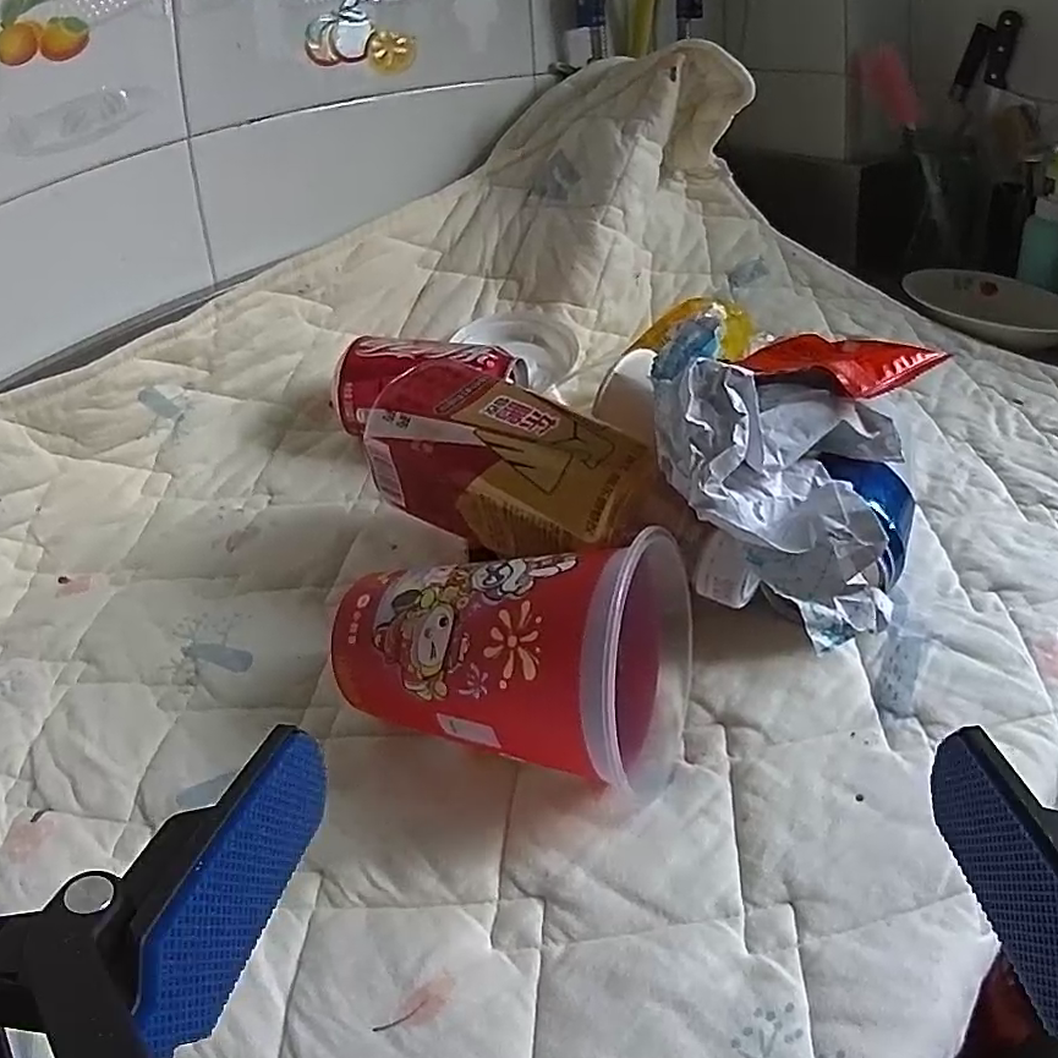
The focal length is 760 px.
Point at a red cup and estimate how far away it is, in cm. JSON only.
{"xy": [558, 661], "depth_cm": 21.6}
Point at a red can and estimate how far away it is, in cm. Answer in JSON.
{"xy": [374, 362], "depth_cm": 43.0}
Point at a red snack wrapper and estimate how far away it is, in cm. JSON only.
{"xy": [864, 368], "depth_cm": 29.2}
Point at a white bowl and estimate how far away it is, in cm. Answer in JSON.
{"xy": [992, 296], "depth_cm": 69.3}
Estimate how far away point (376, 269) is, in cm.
51.1
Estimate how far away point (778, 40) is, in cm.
74.3
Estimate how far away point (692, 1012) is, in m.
0.185
